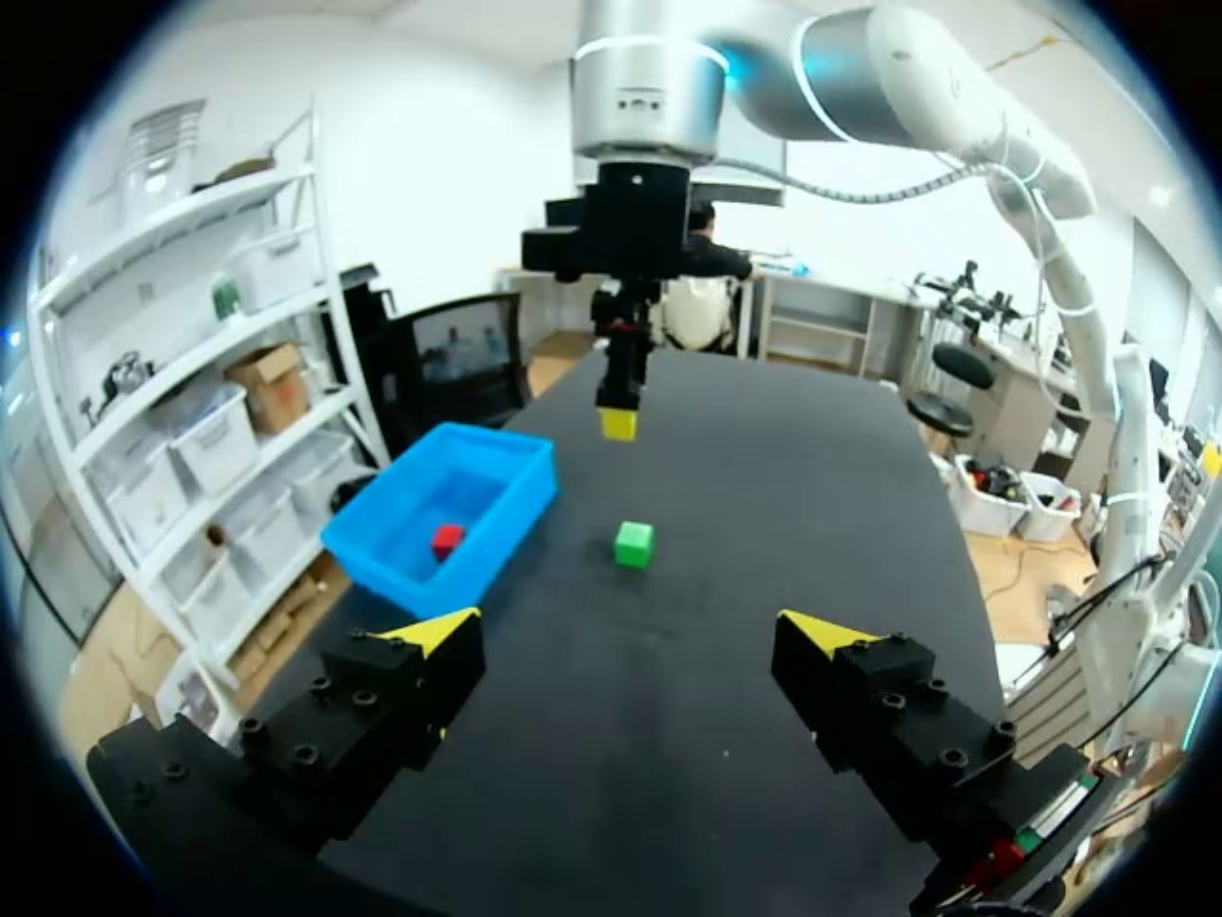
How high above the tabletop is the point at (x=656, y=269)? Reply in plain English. Relative to the tabletop, the height of the point at (x=656, y=269) is 10.6 inches.
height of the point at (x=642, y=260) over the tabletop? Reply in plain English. Relative to the tabletop, the height of the point at (x=642, y=260) is 10.9 inches.
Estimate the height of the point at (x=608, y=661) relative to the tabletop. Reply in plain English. Relative to the tabletop, the height of the point at (x=608, y=661) is 0.0 inches.
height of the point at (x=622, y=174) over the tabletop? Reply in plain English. The point at (x=622, y=174) is 13.1 inches above the tabletop.
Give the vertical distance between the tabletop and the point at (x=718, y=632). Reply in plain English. Relative to the tabletop, the height of the point at (x=718, y=632) is 0.0 inches.
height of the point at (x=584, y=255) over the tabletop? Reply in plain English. Measured up from the tabletop, the point at (x=584, y=255) is at 11.0 inches.
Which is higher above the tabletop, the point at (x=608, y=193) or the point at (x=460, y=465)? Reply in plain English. Of the point at (x=608, y=193) and the point at (x=460, y=465), the point at (x=608, y=193) is higher.
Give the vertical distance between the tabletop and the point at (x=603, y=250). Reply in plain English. The point at (x=603, y=250) is 11.1 inches above the tabletop.
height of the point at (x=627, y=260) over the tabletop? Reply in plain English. Relative to the tabletop, the height of the point at (x=627, y=260) is 10.9 inches.
